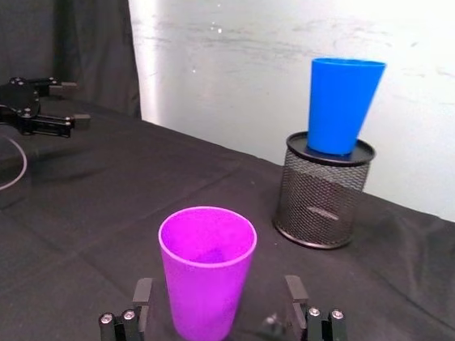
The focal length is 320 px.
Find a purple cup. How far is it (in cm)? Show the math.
Pixel: (207, 242)
Edges: (179, 333), (216, 207)
Apparent span = sqrt((216 - 179)**2 + (333 - 207)**2) = 131 px
Physical span ~ 9.3 cm
Distance from the camera = focal length * physical span / apparent span = 320 * 9.3 / 131 = 22.7 cm
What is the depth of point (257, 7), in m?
0.755
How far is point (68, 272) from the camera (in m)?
0.282
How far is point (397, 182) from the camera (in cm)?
68.5
